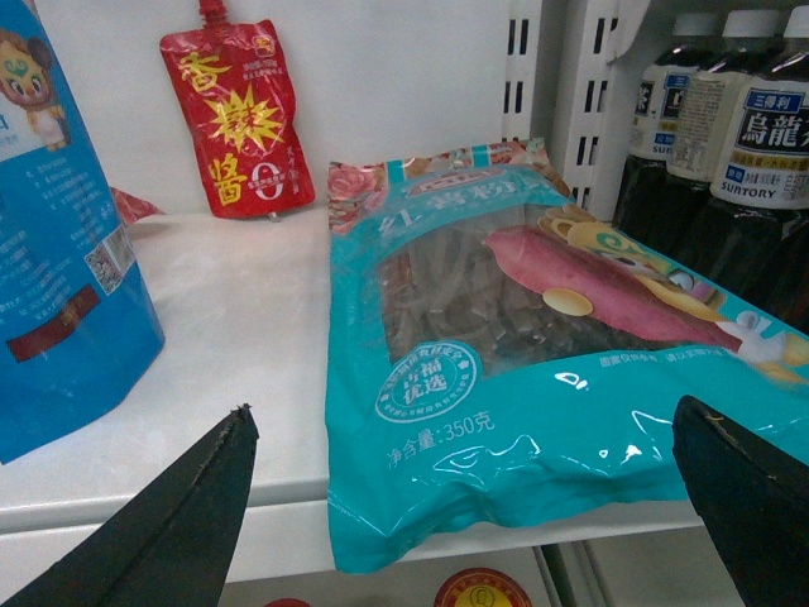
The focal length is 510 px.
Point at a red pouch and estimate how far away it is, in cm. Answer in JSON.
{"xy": [242, 120], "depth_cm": 41.2}
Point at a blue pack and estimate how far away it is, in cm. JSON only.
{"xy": [63, 253], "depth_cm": 20.6}
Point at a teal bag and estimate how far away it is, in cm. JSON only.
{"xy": [506, 367], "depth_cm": 19.1}
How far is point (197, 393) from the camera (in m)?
0.237
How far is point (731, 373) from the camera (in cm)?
18.4
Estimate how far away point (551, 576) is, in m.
0.488
